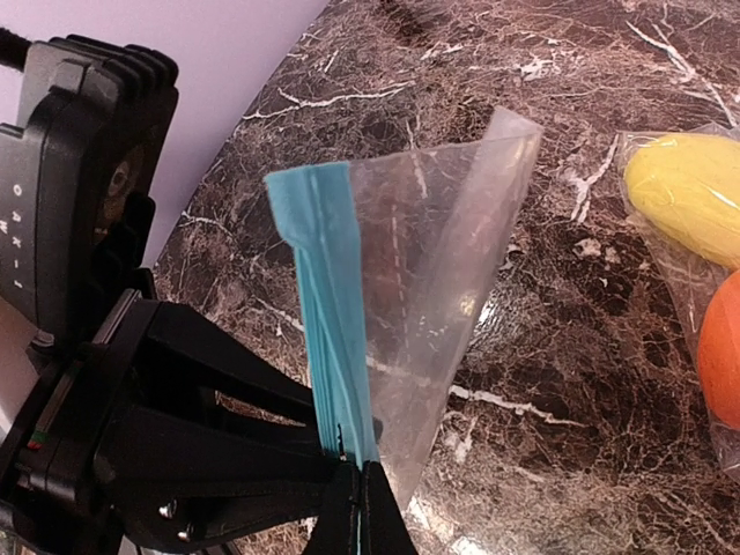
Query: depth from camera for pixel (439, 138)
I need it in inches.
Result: 11.5 in
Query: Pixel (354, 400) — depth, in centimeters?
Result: 9.1 cm
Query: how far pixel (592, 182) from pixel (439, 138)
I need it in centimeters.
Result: 12.5 cm
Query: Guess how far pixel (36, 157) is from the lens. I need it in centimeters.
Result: 3.9 cm
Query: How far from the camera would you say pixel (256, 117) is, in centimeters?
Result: 49.3 cm
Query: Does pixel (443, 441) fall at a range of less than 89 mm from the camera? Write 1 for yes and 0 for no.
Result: 0
